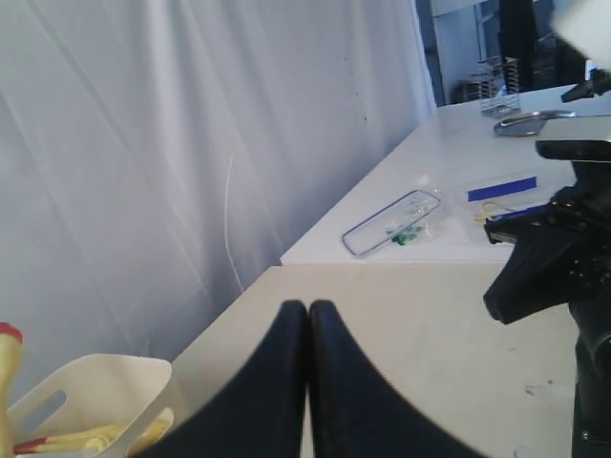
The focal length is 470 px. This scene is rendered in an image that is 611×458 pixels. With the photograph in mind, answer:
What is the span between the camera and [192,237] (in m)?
1.138

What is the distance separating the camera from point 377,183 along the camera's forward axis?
152.3 centimetres

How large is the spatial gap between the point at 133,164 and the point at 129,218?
0.118 m

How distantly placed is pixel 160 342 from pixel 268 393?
3.487ft

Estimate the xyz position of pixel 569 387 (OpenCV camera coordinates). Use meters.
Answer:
(0.337, 0.229, 0.603)

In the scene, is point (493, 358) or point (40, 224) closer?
point (493, 358)

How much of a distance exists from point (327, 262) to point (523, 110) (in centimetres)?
114.4

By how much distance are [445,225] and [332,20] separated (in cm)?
93.4

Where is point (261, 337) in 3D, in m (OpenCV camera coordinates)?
(-0.085, 0.253, 0.920)

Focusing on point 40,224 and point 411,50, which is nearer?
point 40,224

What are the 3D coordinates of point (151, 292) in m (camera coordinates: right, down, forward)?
(-0.337, 0.187, 1.041)

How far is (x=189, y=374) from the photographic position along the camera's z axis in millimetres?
881

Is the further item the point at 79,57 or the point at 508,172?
the point at 508,172

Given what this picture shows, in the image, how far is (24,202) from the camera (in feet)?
2.758

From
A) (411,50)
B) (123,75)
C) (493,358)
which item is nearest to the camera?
(493,358)

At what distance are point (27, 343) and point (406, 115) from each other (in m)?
1.734

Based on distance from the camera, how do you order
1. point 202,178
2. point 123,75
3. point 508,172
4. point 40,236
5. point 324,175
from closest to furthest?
point 40,236, point 123,75, point 202,178, point 508,172, point 324,175

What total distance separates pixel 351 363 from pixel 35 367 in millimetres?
935

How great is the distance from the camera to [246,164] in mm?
1299

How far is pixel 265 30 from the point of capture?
54.32 inches

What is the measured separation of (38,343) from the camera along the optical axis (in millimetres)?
849

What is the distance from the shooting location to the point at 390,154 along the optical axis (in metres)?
1.821

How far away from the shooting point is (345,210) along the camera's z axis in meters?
1.380
